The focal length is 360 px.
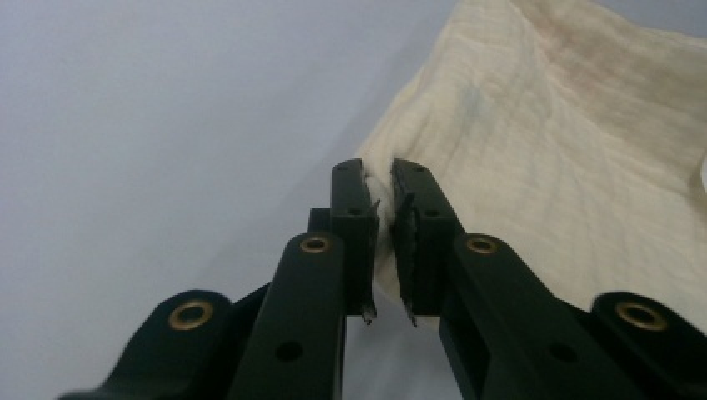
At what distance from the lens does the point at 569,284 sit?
13.3 cm

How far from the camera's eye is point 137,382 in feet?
0.158

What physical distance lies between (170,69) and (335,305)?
0.162 metres

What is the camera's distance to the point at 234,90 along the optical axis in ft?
0.556

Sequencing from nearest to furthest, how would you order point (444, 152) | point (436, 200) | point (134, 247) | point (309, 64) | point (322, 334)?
point (322, 334)
point (436, 200)
point (134, 247)
point (444, 152)
point (309, 64)

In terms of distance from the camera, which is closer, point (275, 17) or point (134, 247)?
point (134, 247)

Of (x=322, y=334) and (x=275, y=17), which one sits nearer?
(x=322, y=334)

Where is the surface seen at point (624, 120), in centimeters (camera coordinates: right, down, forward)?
(14.1, -4.1, 18.5)

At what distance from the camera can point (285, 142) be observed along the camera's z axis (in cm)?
15.8

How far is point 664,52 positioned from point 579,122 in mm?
55

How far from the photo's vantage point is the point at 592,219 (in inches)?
5.99

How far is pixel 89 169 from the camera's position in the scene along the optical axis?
0.481ft

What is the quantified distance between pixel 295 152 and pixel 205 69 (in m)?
0.066

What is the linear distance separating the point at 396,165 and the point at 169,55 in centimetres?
13.6

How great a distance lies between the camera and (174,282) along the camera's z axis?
0.421 feet

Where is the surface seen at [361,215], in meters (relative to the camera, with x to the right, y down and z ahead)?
(0.002, 0.004, 0.083)

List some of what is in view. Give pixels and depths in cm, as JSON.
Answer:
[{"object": "cream fabric", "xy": [566, 157], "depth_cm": 17.0}]

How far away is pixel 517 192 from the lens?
0.154 meters
